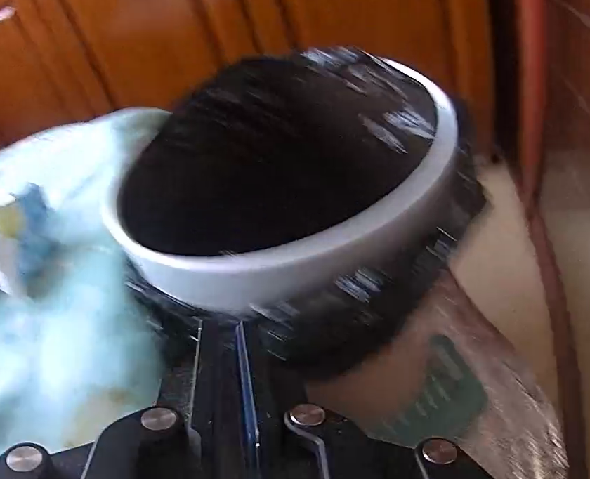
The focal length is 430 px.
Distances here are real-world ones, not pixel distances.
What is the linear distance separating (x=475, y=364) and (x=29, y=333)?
0.421m

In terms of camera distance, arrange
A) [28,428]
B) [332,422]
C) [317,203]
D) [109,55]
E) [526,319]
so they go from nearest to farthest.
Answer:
1. [332,422]
2. [28,428]
3. [317,203]
4. [526,319]
5. [109,55]

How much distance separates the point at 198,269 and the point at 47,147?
34.8 centimetres

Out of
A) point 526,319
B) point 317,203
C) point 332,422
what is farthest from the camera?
point 526,319

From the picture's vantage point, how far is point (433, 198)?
0.580 ft

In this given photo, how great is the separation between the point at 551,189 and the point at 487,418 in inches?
18.95

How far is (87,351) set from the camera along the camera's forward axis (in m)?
0.194

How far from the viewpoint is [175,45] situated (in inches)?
32.19

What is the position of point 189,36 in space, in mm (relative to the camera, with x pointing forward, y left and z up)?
(799, 205, 418)

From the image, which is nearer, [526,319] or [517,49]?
[526,319]

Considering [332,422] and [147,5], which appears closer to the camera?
[332,422]

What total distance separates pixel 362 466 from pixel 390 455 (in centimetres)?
1.0

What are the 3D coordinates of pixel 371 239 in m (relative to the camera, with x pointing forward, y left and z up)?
(0.169, -0.030, 0.000)

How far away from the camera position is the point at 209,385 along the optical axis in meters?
0.093

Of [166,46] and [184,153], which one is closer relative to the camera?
[184,153]

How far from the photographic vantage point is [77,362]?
190 millimetres

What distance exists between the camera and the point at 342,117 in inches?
12.12

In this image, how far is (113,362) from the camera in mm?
185

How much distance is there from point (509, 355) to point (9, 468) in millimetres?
485

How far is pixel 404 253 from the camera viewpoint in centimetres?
16.7

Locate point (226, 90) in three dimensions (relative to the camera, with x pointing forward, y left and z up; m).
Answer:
(0.308, 0.049, 0.112)

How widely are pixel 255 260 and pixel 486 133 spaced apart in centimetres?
85.9

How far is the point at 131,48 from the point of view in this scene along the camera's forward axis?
0.828 meters
